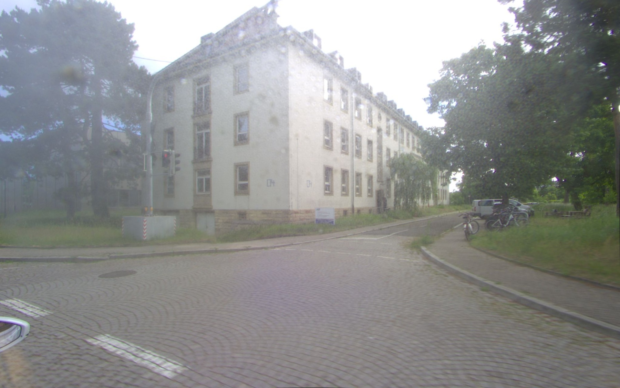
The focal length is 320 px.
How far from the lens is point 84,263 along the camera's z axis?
8982 millimetres

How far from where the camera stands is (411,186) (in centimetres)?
3510

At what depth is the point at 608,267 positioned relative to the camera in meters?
6.47

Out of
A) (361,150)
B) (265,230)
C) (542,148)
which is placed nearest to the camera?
(265,230)

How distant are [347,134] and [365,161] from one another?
4.46 m

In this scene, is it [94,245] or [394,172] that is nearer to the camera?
[94,245]

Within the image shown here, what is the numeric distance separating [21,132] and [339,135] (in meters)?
21.6

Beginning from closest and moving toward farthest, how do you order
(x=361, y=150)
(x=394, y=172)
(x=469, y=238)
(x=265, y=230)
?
(x=469, y=238), (x=265, y=230), (x=361, y=150), (x=394, y=172)

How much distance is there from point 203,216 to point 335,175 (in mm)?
11089

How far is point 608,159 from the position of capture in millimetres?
36109

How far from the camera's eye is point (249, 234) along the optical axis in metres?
19.2

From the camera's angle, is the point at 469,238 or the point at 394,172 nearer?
the point at 469,238

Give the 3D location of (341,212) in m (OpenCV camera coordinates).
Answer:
(2.61, 1.01, 26.71)

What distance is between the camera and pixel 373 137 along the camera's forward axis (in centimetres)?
3336

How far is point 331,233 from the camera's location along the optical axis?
16793mm

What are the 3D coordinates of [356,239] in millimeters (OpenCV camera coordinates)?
(2031, 1667, 13962)

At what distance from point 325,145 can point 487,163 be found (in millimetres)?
11955

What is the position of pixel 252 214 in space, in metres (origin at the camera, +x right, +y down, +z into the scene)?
(-4.04, 1.00, 22.12)

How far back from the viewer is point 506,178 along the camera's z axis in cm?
2143

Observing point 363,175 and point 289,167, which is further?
point 363,175

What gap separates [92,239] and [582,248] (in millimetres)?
16041

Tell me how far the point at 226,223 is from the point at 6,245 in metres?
12.7

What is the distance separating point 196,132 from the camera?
2545 cm
